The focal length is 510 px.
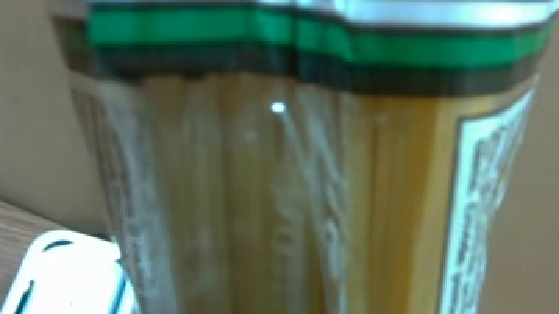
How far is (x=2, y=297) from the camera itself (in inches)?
18.17

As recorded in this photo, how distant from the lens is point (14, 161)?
0.48 meters

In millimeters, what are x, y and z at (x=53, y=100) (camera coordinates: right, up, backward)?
(-179, 45, -415)

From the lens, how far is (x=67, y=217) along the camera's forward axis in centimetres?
52.2

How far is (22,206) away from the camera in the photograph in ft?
1.71

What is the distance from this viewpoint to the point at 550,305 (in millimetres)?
469

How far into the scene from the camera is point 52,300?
0.40m

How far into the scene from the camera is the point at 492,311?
0.49 metres

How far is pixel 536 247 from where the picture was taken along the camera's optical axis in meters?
0.42

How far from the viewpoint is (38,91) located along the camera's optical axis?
1.348 ft
